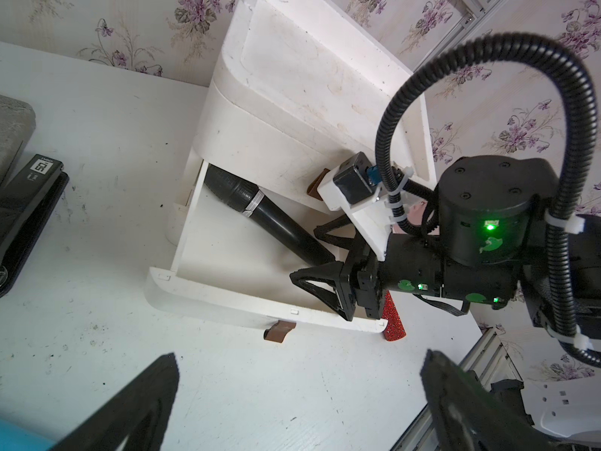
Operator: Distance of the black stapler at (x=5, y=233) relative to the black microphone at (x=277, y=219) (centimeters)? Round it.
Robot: It comes to 26 cm.
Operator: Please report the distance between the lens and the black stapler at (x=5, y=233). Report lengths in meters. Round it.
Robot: 0.23 m.
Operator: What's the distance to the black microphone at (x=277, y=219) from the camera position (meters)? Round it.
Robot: Depth: 0.32 m.
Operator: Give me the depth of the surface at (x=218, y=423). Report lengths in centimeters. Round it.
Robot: 30 cm, roughly.
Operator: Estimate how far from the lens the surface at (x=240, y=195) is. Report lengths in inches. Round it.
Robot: Its depth is about 12 in.
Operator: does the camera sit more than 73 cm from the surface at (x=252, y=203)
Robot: no
